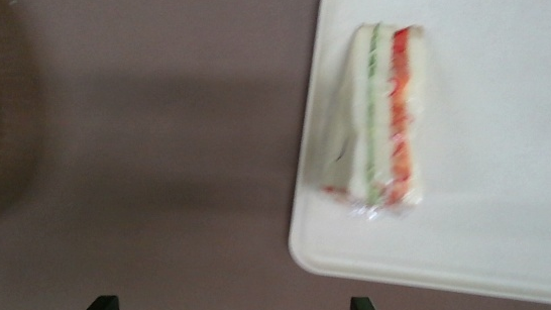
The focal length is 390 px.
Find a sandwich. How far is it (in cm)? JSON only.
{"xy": [381, 116], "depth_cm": 27.6}
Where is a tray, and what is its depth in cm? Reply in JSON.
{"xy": [506, 232], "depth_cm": 35.1}
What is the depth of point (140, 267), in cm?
39.3
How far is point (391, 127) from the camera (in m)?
0.27
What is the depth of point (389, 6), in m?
0.30
